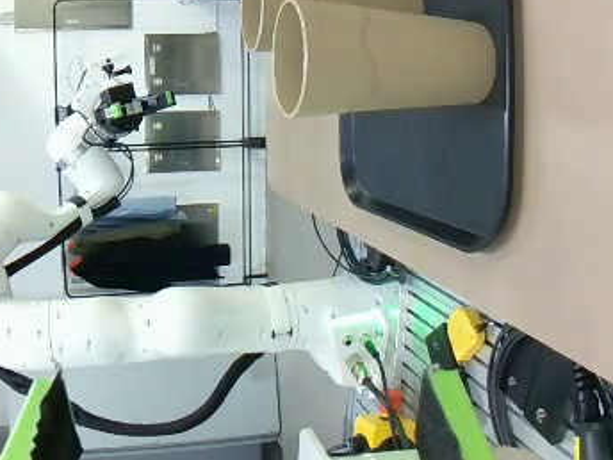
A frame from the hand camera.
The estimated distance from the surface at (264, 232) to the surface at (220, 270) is 40.7 cm.
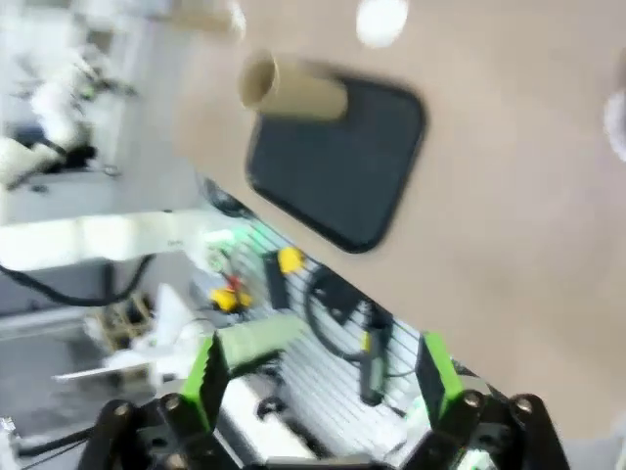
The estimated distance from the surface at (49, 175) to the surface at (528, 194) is 415.8 cm.
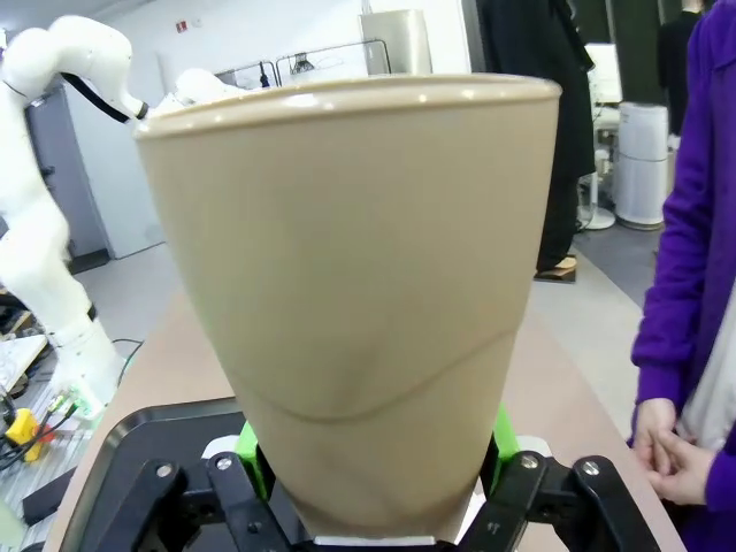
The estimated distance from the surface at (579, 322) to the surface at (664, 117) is 150.3 cm.
